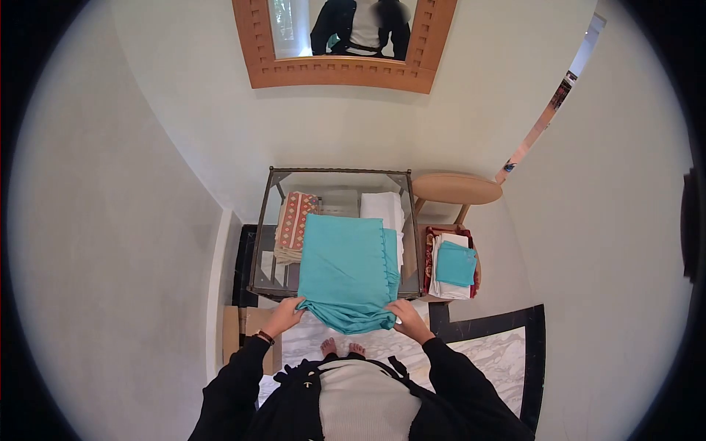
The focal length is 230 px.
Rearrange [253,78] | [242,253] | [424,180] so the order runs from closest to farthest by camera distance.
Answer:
[253,78]
[424,180]
[242,253]

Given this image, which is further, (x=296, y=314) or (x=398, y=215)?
(x=398, y=215)

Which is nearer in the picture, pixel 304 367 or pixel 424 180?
pixel 304 367

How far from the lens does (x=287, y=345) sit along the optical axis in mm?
1289

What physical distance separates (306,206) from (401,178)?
407 millimetres

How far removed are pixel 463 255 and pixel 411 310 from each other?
53.2 cm

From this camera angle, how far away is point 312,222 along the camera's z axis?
74.0cm

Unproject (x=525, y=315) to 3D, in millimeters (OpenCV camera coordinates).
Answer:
(1528, 809, 1447)

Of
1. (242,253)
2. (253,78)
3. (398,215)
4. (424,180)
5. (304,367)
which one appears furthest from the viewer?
(242,253)

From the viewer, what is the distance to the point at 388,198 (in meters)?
0.99

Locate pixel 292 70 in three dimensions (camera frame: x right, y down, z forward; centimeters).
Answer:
(-17.4, -44.1, 52.4)

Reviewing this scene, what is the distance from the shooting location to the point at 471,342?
4.500 ft

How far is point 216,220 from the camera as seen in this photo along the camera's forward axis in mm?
1241

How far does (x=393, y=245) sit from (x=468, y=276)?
47.3cm

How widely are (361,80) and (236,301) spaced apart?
1499mm

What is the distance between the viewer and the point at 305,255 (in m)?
0.70

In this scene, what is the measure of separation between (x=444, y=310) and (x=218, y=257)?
1543 mm

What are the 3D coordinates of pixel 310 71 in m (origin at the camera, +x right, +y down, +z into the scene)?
(-0.119, -0.436, 0.530)

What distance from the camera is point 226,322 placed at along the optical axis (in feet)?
3.51

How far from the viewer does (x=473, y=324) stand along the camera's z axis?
142.0 centimetres

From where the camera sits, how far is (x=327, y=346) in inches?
50.95

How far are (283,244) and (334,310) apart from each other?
0.41 metres

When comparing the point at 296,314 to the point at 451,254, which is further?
the point at 451,254
